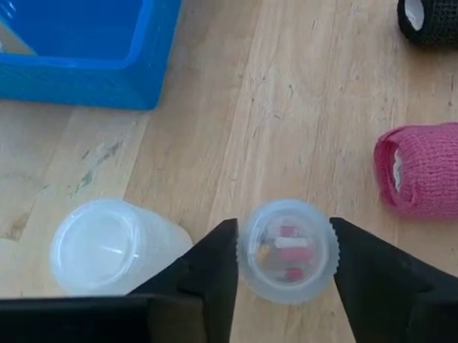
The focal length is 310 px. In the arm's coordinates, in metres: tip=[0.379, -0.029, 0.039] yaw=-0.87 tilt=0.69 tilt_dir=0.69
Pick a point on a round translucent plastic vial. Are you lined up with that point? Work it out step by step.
Round translucent plastic vial: at (287, 250)
Spot straight below the gripper: (283, 228)
Gap right in the image ≈ 0.001 m
Gap up in the image ≈ -0.008 m
Image right, in the arm's axes = (cos(yaw), sin(yaw)) = (cos(-0.87), sin(-0.87)) = (0.645, -0.764)
Image up, in the arm's axes = (-sin(yaw), cos(yaw)) = (0.764, 0.645)
Move = gap right · image right + gap up · image up = 0.001 · (0.645, -0.764) + (-0.008) · (0.764, 0.645) = (-0.005, -0.006) m
Goal = tip + move = (0.379, -0.029) + (-0.005, -0.006) = (0.374, -0.035) m
Distance to move = √((-0.005)² + (-0.006)²) = 0.008 m
Lined up (within 0.02 m)? 0.008 < 0.02, so yes
